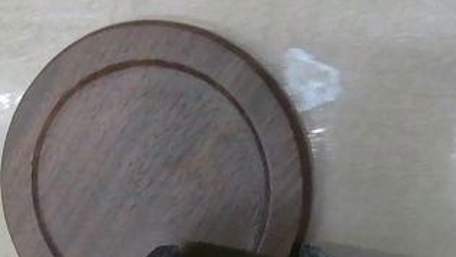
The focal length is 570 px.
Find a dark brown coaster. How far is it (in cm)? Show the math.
Position in the image: (152, 137)
Edge pixels: (9, 134), (307, 220)
Size in pixels = √((307 - 9)² + (220 - 134)²) = 310 px
Real size ≈ 8.8 cm
Depth = focal length × real size / size in pixels = 570 × 8.8 / 310 = 16.2 cm
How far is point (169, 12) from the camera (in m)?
0.156
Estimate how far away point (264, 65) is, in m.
0.151
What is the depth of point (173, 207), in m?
0.153
